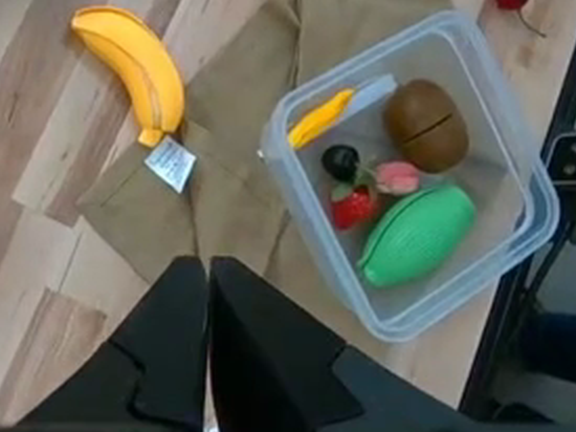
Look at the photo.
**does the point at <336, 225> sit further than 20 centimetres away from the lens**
Yes

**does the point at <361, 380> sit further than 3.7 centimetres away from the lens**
Yes

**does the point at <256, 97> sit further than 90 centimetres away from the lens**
No

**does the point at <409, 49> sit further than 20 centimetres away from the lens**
Yes

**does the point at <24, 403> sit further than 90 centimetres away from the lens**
No

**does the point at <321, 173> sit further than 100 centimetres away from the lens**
No

